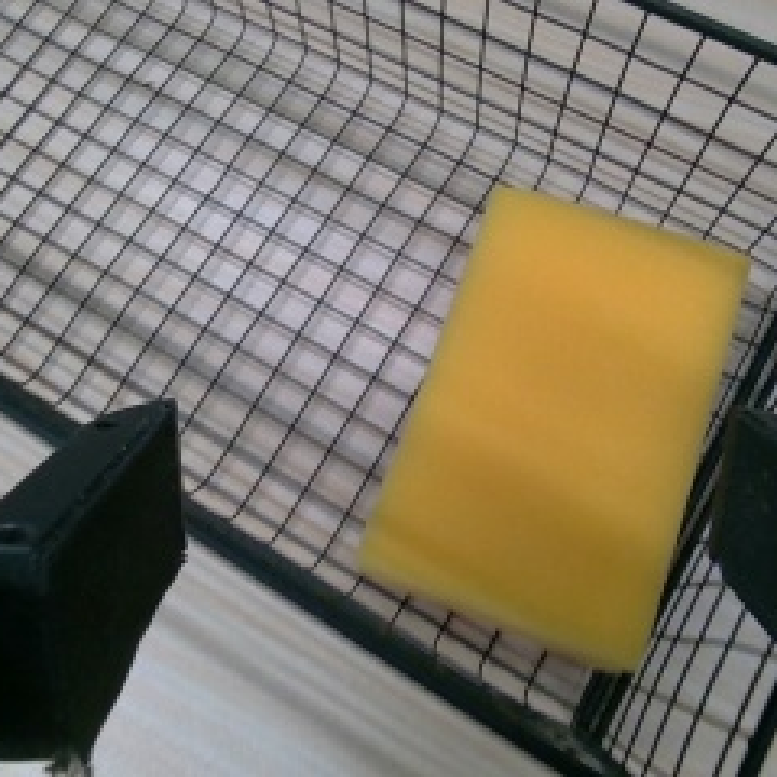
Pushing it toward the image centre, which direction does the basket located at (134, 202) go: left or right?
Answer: Right
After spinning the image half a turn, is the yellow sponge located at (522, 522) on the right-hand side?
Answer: No
